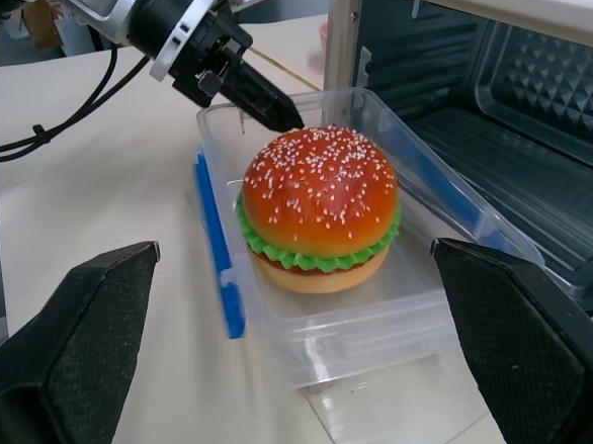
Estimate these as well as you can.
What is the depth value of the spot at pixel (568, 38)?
18 cm
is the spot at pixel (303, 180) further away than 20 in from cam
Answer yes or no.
No
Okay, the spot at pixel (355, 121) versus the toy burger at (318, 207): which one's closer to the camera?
The toy burger at (318, 207)
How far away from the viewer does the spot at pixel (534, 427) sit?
7 cm
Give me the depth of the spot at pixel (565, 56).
35 cm
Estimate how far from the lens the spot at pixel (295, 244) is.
22 cm
